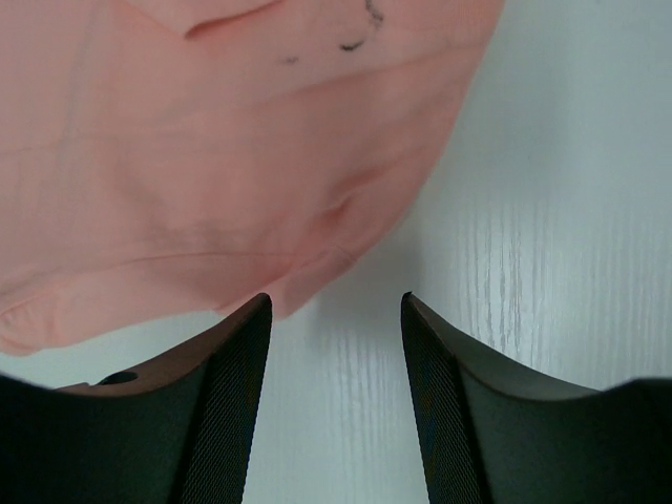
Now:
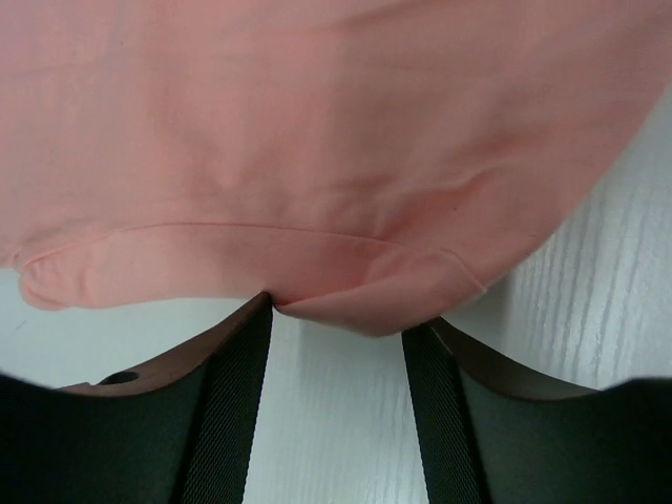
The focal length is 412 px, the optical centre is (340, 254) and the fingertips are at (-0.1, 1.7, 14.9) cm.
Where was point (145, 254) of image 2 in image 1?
[111, 291]
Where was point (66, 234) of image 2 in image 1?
[35, 285]
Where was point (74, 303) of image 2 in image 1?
[44, 345]
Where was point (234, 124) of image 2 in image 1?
[177, 182]
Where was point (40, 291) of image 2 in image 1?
[13, 338]
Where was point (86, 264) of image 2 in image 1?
[55, 307]
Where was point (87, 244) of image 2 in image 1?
[55, 290]
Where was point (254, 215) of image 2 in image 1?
[198, 247]
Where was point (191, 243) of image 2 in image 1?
[149, 274]
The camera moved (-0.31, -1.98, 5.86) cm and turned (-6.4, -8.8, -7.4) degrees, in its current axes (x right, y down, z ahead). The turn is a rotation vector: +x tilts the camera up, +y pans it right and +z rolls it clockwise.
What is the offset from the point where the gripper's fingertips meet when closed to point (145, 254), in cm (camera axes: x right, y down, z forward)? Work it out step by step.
Match in image 1: (111, 291)
Lens distortion: small
Without the rotation = (111, 291) rotated by (6.4, 8.8, 7.4) degrees = (188, 220)
Disparity in x = 188 - 145 = 43 px
Pixels from centre = 188 - 340 = -152 px
Depth = (focal length * move right - pixels from centre * move ahead) / disparity = (412 * (-0.31) - (-152) * 5.86) / 43 = (-127.72 - (-890.72)) / 43 = 763 / 43 = 17.7 cm
Right of the camera = (x - centre x) * depth / focal length = (145 - 340) * 17.7 / 412 = -8.4 cm
Down from the camera = (y - centre y) * depth / focal length = (254 - 254) * 17.7 / 412 = 0.0 cm
From the fingertips = (right, down, depth) - fingertips = (-8.4, 0.0, 17.7) - (-0.1, 1.7, 14.9) = (-8.3, -1.7, 2.8) cm
Between the fingers? no
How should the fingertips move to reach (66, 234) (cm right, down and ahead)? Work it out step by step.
Match in image 1: (35, 285)
Lens distortion: small
Without the rotation = (35, 285) rotated by (6.4, 8.8, 7.4) degrees = (124, 206)
Disparity in x = 124 - 66 = 58 px
Pixels from centre = 124 - 340 = -216 px
Depth = (focal length * move right - pixels from centre * move ahead) / disparity = (412 * (-0.31) - (-216) * 5.86) / 58 = (-127.72 - (-1265.76)) / 58 = 1138.04 / 58 = 19.6 cm
Right of the camera: about -13.2 cm
Down from the camera: about -1.0 cm
From the fingertips = (right, down, depth) - fingertips = (-13.2, -1.0, 19.6) - (-0.1, 1.7, 14.9) = (-13.1, -2.7, 4.7) cm
Between the fingers? no
